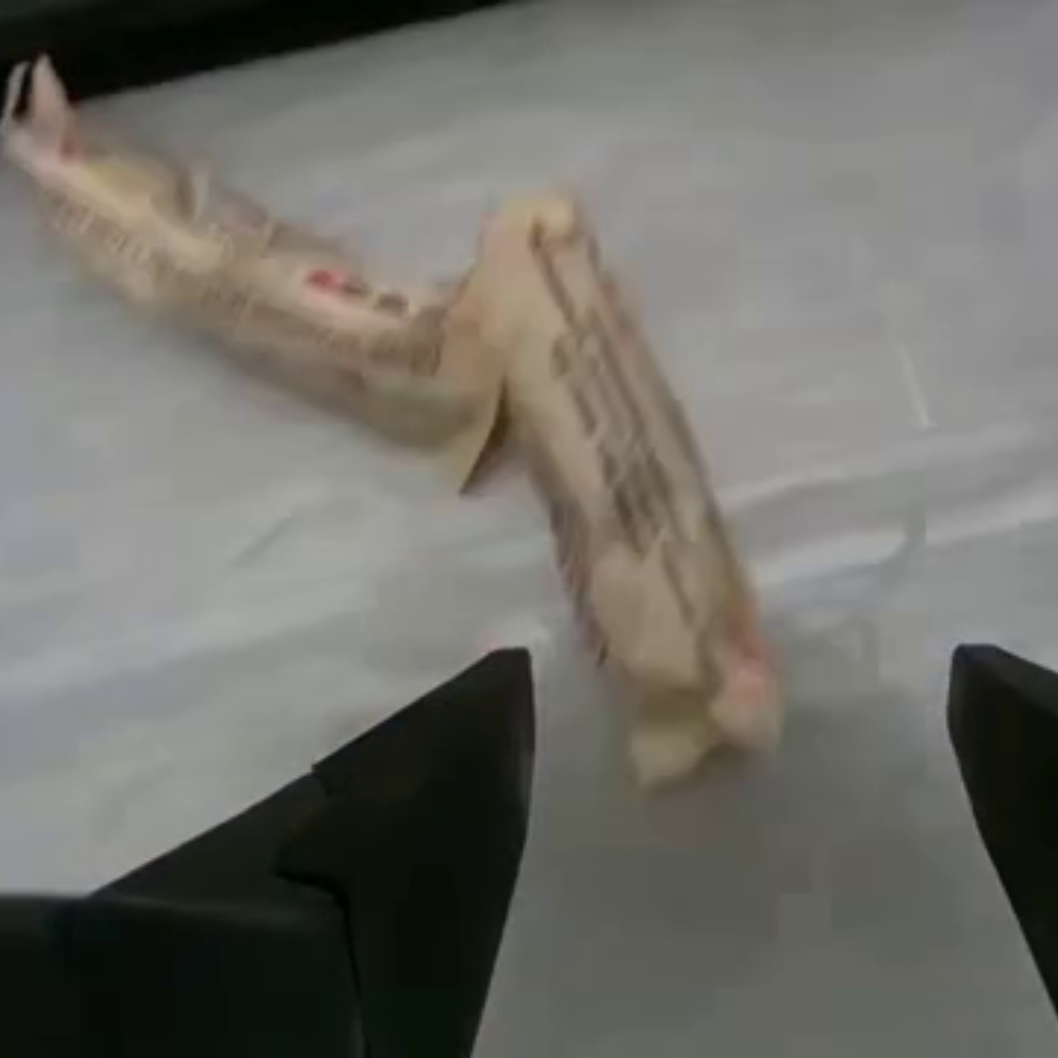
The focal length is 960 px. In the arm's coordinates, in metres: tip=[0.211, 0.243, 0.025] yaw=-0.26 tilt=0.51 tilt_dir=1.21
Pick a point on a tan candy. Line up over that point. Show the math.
Tan candy: at (333, 333)
Where the gripper would land: (720, 702)
Error right in the picture ≈ -0.052 m
Error up in the picture ≈ 0.049 m
Picture right, in the arm's axes = (cos(yaw), sin(yaw)) = (cos(-0.26), sin(-0.26)) = (0.966, -0.257)
Picture up, in the arm's axes = (-sin(yaw), cos(yaw)) = (0.257, 0.966)
Move = error right · picture right + error up · picture up = -0.052 · (0.966, -0.257) + 0.049 · (0.257, 0.966) = (-0.038, 0.061) m
Target = tip + move = (0.211, 0.243) + (-0.038, 0.061) = (0.173, 0.304) m
Length of the move = √((-0.038)² + 0.061²) = 0.072 m
Already lined up (within 0.02 m)? 0.072 ≥ 0.02, so no
